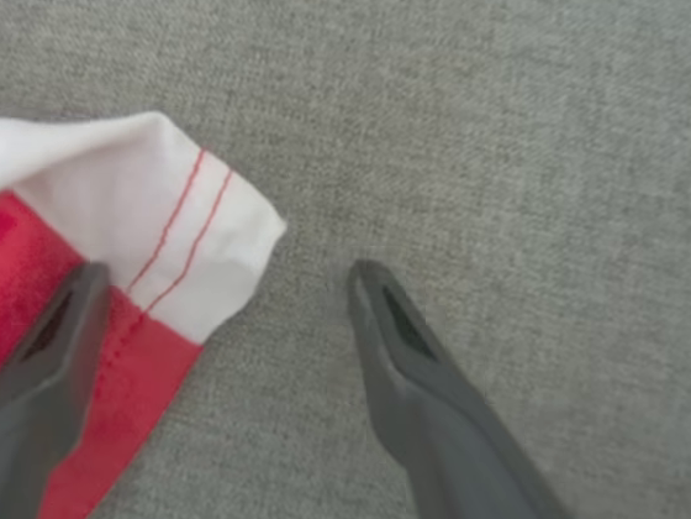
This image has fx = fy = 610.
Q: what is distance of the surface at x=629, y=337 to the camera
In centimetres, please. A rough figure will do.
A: Around 10 centimetres.
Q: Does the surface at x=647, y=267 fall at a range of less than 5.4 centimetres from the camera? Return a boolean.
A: False
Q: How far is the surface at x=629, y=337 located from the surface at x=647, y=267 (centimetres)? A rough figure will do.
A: It comes to 1 centimetre.
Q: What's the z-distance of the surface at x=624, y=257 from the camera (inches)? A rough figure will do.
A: The camera is 4 inches from the surface at x=624, y=257.
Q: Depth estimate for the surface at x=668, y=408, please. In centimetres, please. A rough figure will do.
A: 10 centimetres, roughly.
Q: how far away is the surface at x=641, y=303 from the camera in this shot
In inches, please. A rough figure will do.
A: It's 4 inches away.
